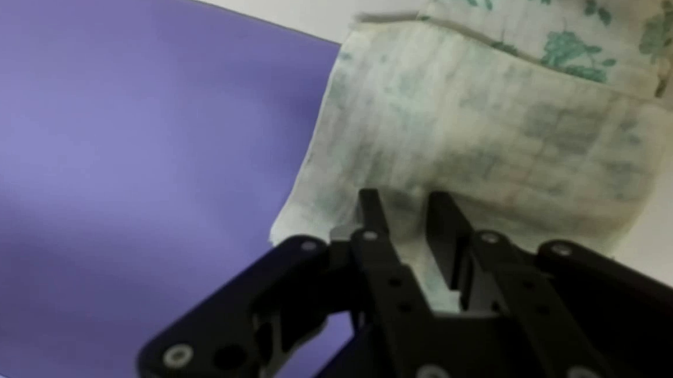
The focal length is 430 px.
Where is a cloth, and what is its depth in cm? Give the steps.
Position in the image: (449, 117)
Edge pixels: (318, 118), (623, 234)
Size in the image = sqrt((623 - 318)^2 + (234 - 118)^2) = 326 px
Real size: about 13.4 cm
Distance = focal length * real size / size in the image = 430 * 13.4 / 326 = 17.7 cm
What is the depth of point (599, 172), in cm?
16.8
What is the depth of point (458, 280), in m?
0.14
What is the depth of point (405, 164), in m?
0.17
